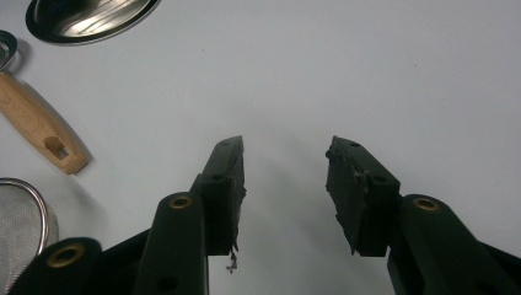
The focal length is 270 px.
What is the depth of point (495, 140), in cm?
17.2
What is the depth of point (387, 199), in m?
0.073
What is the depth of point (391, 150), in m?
0.174
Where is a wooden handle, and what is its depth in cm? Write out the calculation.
Location: (36, 127)
Endpoints: (24, 137), (52, 109)
Apparent size = sqrt((52 - 24)^2 + (137 - 109)^2) = 40 px
Actual size ≈ 2.9 cm
Distance from the camera = focal length * actual size / apparent size = 270 * 2.9 / 40 = 19.6 cm
